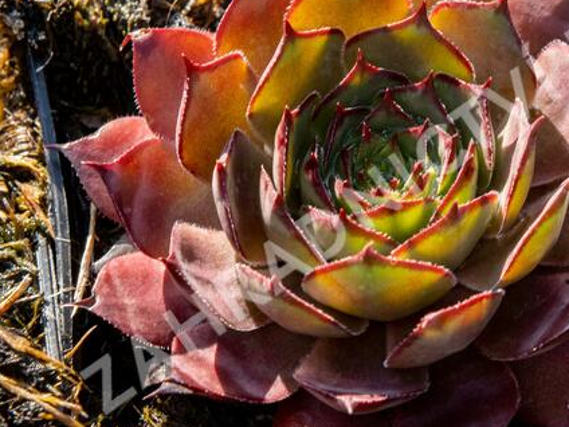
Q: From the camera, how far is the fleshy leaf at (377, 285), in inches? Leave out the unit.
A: 7.7
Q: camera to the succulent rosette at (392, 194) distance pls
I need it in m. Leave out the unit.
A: 0.210
